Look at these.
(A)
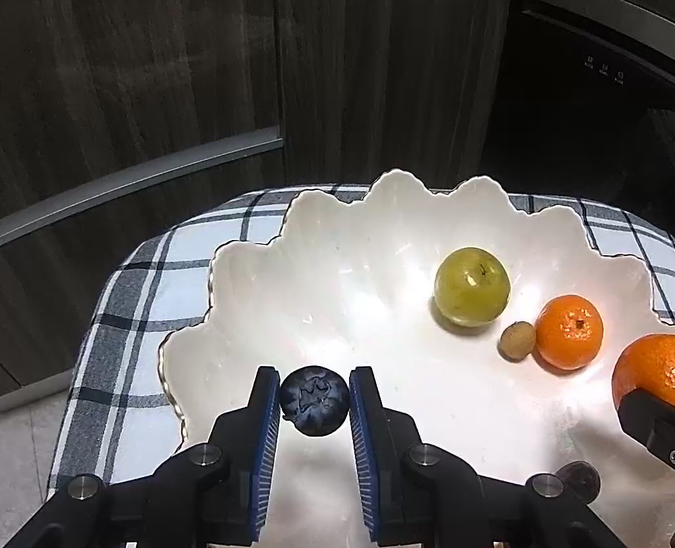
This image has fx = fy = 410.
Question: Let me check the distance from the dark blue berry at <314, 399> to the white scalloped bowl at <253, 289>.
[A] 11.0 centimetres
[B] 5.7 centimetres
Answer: A

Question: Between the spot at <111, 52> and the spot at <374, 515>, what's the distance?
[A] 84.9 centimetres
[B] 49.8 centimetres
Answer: B

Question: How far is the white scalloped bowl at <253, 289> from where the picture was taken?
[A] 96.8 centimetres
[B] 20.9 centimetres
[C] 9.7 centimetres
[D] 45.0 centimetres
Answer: B

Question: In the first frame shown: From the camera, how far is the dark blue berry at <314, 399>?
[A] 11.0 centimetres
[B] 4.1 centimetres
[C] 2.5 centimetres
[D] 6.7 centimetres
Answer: A

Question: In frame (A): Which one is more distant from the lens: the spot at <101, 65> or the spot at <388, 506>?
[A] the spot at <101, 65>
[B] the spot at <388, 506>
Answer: A

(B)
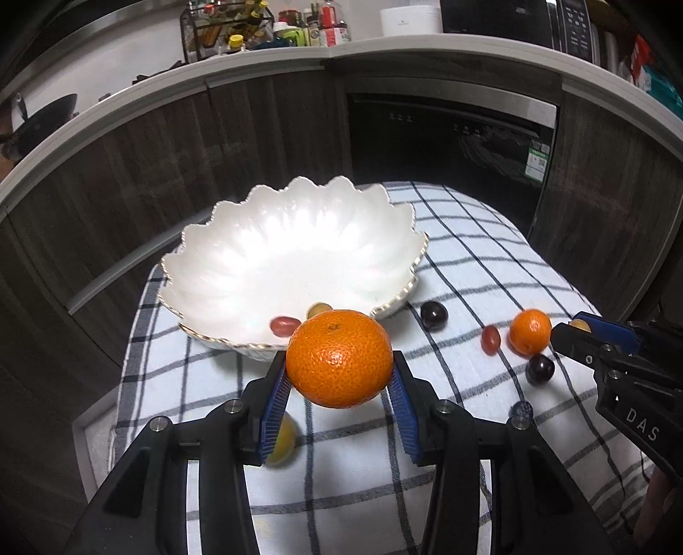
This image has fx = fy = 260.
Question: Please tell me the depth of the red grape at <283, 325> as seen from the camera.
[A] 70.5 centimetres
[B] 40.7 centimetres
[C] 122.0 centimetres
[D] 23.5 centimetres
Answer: D

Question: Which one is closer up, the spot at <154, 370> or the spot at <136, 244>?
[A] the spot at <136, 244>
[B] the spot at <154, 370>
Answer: B

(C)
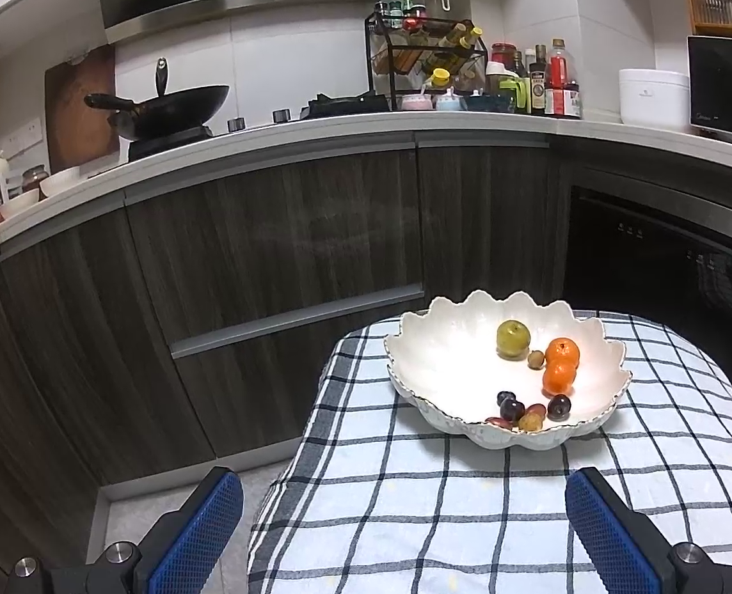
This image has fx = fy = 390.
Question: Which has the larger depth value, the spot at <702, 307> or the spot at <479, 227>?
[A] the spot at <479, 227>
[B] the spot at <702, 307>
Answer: A

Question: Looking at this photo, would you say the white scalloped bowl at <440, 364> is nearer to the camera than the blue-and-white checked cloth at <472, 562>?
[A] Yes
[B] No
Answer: B

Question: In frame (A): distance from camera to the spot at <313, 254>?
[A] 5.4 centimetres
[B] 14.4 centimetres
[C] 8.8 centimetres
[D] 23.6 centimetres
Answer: D

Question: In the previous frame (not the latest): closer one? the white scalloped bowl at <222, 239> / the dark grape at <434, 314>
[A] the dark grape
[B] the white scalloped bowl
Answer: A

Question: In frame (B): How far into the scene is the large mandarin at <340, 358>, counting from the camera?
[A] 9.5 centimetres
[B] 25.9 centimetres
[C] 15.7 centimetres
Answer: A

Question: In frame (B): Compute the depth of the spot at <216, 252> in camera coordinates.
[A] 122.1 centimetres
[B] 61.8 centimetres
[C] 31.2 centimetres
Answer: C

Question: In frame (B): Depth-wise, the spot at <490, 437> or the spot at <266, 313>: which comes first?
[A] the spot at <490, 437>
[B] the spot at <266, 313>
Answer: A

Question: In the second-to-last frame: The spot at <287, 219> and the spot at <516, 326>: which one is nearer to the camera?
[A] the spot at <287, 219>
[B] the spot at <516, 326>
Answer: B

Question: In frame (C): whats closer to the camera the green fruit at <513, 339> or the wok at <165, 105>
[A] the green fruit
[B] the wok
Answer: A

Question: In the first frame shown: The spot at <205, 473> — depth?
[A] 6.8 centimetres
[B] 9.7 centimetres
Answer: A

